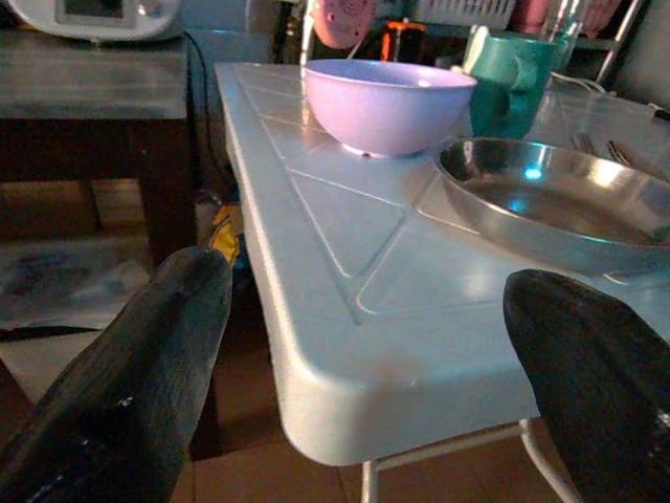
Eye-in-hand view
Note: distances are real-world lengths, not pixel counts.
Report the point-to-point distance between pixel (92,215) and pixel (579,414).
108.3 cm
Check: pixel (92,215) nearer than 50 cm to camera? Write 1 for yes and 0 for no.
0
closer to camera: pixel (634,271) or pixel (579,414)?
pixel (579,414)
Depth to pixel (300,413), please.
16.4 cm
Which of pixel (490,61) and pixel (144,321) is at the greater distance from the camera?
pixel (490,61)
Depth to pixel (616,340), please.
6.7 cm
